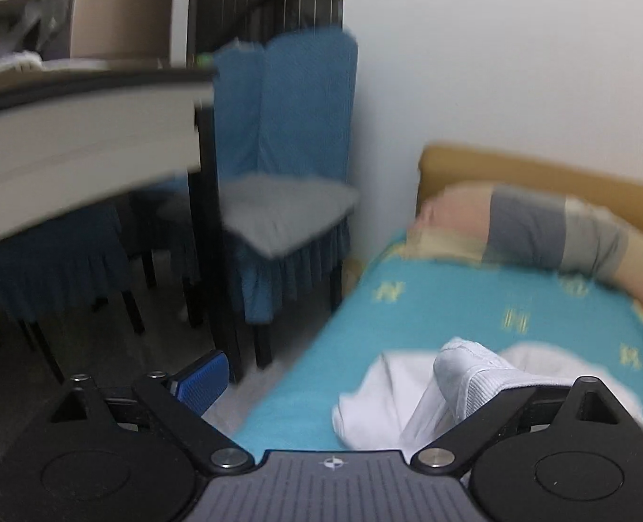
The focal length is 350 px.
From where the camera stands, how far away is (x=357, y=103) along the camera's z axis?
1108mm

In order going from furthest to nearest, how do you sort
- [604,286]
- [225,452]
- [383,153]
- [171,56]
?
[171,56] → [383,153] → [604,286] → [225,452]

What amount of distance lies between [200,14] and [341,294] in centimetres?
149.7

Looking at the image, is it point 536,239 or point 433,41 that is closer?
point 536,239

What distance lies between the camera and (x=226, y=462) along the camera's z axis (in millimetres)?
58

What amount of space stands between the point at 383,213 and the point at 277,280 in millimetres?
520

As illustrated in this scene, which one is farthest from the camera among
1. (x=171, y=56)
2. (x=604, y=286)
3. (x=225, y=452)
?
(x=171, y=56)

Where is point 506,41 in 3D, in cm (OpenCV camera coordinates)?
(54.2, -66.4, 79.6)

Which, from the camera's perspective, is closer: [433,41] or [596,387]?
[596,387]

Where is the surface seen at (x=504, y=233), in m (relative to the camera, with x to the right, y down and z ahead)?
(0.344, -0.054, 0.599)

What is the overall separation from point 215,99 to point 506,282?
1.239 metres

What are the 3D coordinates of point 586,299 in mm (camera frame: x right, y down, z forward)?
(476, 65, 498)

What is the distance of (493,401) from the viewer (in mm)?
77

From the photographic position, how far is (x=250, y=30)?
1263 mm

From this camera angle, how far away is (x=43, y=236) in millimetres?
666

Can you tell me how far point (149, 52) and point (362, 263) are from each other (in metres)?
1.402

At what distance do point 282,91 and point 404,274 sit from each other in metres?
0.760

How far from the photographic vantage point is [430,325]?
46.0 cm

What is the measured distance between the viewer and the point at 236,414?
78.4cm

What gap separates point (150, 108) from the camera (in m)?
0.466

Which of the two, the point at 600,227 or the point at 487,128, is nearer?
the point at 600,227

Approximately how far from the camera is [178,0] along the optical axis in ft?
4.303

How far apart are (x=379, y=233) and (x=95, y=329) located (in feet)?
3.513
